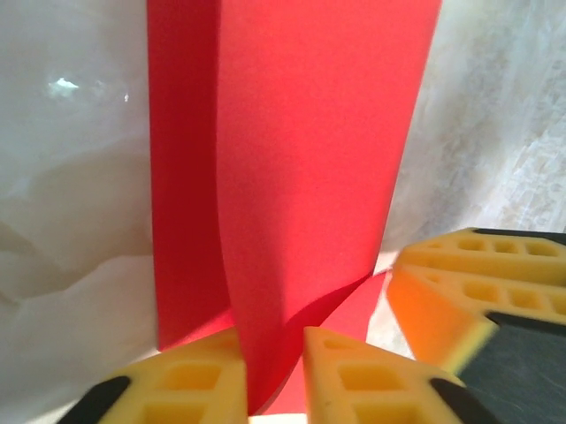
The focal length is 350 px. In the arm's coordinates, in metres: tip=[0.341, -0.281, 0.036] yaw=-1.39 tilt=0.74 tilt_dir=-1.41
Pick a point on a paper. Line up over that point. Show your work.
Paper: pixel (301, 159)
Going straight down, the gripper lands at: (280, 341)
Gap right in the image ≈ 0.012 m
Gap up in the image ≈ 0.047 m
Image right, in the arm's axes = (cos(yaw), sin(yaw)) = (cos(-1.39), sin(-1.39)) = (0.180, -0.984)
Image up, in the arm's axes = (-sin(yaw), cos(yaw)) = (0.984, 0.180)
Move = gap right × image right + gap up × image up = 0.012 × (0.180, -0.984) + 0.047 × (0.984, 0.180) = (0.048, -0.003) m
Target = tip + move = (0.341, -0.281) + (0.048, -0.003) = (0.389, -0.284) m
Length of the move = √(0.048² + (-0.003)²) = 0.048 m
Lined up before moving (within 0.02 m)? 0.048 ≥ 0.02, so no
